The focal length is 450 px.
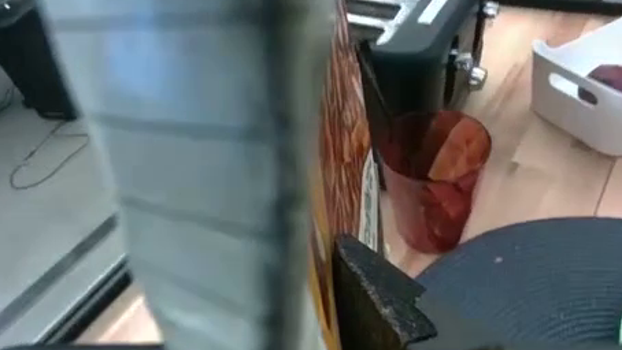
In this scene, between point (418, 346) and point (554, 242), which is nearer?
point (418, 346)

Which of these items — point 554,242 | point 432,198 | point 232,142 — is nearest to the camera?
point 232,142

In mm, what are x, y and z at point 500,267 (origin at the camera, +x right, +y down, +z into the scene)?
(167, 82, 399)

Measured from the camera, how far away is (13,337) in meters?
1.47

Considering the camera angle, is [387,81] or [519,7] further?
[519,7]

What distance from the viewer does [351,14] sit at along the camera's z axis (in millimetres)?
440

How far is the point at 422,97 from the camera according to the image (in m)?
0.39

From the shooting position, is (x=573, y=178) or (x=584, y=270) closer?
(x=584, y=270)

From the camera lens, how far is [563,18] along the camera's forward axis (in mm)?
656

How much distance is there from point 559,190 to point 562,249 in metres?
0.07

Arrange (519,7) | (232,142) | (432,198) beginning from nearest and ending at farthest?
(232,142)
(432,198)
(519,7)

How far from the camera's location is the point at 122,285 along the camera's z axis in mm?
456

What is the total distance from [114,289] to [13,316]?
1.44 metres

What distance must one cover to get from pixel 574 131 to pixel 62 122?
2561mm

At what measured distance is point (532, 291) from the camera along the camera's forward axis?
37.9cm

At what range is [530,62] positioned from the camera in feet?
1.97

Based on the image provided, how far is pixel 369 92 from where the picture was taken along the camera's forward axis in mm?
390

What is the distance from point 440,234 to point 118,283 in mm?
326

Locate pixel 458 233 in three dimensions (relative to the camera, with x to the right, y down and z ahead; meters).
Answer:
(0.132, 0.053, 0.407)

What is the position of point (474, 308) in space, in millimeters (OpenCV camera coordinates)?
(136, 112, 377)

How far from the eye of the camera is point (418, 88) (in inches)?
15.17

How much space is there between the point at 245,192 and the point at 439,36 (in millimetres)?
371
